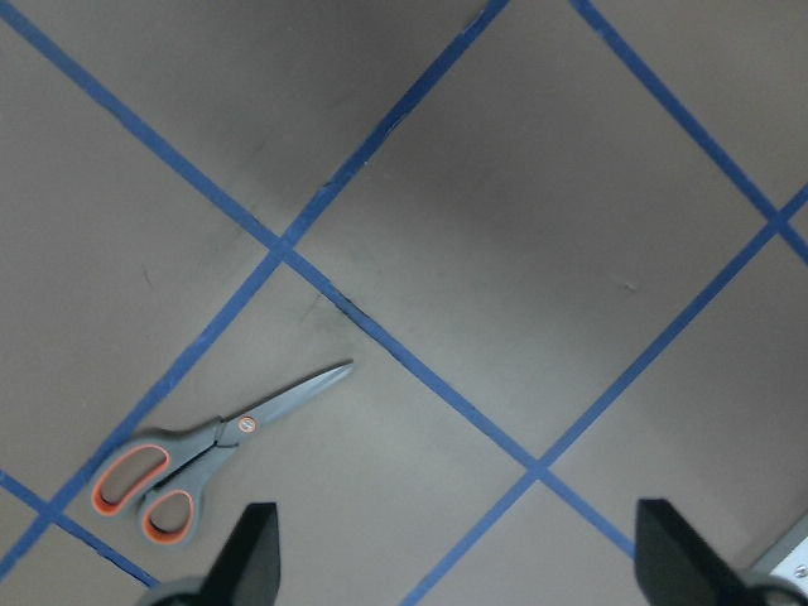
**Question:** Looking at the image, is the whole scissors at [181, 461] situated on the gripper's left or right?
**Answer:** left

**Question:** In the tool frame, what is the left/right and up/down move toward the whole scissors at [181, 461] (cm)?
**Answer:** left 16.4 and down 7.1

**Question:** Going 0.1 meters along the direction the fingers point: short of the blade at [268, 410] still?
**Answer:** yes

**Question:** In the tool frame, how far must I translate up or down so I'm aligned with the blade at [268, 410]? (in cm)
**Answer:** down 3.9

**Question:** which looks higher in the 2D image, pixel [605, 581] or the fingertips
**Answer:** the fingertips

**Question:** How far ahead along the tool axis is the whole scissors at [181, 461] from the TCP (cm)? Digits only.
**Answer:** 22.5

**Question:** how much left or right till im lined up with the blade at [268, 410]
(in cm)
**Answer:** left 10.7

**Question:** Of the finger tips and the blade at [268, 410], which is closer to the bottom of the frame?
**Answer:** the finger tips

